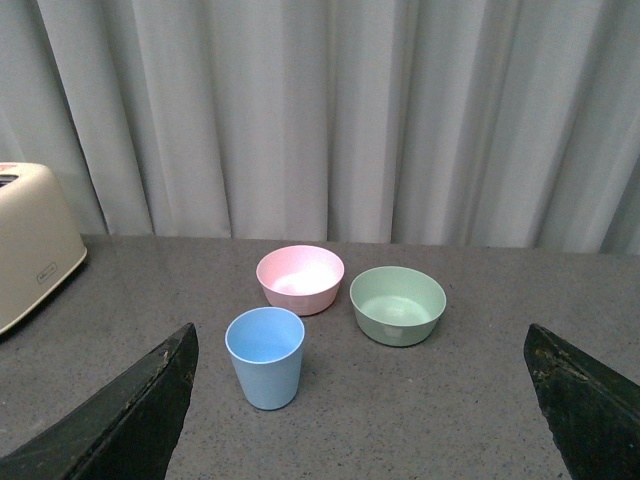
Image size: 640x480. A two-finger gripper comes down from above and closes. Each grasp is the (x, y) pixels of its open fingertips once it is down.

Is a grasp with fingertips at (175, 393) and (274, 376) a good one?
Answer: No

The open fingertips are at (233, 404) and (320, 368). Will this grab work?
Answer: No

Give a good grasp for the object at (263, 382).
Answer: [[221, 360], [311, 348]]

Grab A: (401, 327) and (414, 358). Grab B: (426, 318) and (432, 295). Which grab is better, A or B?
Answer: A

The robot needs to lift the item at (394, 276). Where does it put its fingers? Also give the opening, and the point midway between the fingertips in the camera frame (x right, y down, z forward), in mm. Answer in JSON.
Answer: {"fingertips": [[410, 322], [450, 348]], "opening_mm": 57, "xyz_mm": [129, 107, 471]}

